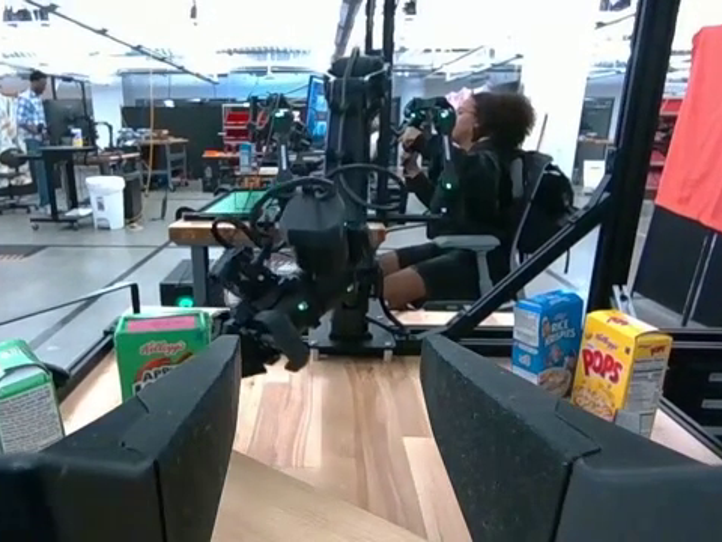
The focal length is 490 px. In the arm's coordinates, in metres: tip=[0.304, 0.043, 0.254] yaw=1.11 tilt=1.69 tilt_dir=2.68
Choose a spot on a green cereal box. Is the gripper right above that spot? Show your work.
Green cereal box: pixel (21, 422)
Going straight down, the gripper lands: below the picture
Error right in the picture ≈ -0.190 m
Error up in the picture ≈ 0.181 m
Picture right, in the arm's axes = (cos(yaw), sin(yaw)) = (cos(1.11), sin(1.11)) = (0.445, 0.896)
Picture up, in the arm's axes = (-sin(yaw), cos(yaw)) = (-0.896, 0.445)
Move = error right * picture right + error up * picture up = -0.190 * (0.445, 0.896) + 0.181 * (-0.896, 0.445) = (-0.247, -0.090) m
Target = tip + move = (0.304, 0.043) + (-0.247, -0.090) = (0.057, -0.047) m
Length of the move = sqrt((-0.247)^2 + (-0.090)^2) = 0.263 m
Lined up (within 0.02 m)? 0.263 >= 0.02, so no
